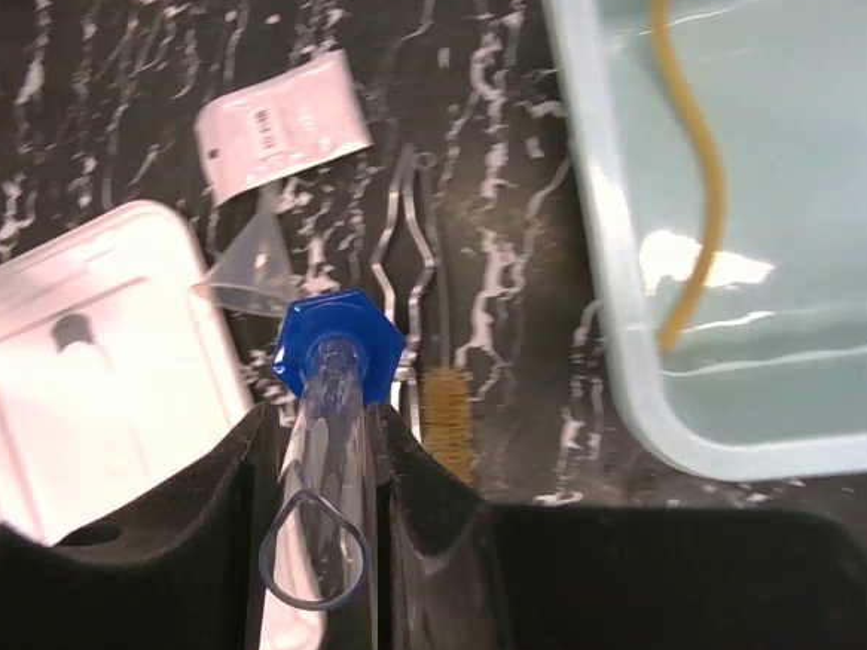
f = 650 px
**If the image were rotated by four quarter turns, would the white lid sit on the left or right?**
Left.

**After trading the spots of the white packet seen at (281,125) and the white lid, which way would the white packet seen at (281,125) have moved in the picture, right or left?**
Left.

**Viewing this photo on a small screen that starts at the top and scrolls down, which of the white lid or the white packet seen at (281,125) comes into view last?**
The white lid.

